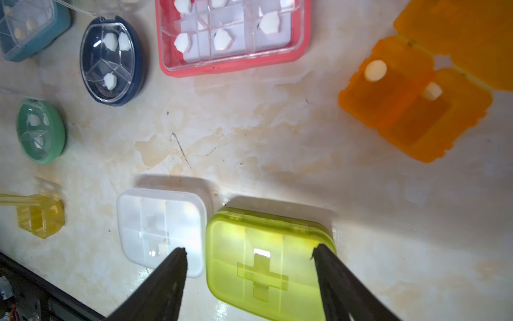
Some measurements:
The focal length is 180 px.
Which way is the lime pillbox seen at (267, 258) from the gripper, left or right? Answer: right
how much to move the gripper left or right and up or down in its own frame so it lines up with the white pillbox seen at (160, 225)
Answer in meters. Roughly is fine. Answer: left by 0.08 meters; down by 0.04 meters
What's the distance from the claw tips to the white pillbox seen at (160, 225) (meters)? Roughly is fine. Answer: 0.10 meters
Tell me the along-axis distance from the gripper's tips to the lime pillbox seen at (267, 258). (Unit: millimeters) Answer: 24 millimeters
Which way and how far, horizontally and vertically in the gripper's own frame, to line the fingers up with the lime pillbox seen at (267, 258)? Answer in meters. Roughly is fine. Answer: right by 0.01 meters; down by 0.03 meters
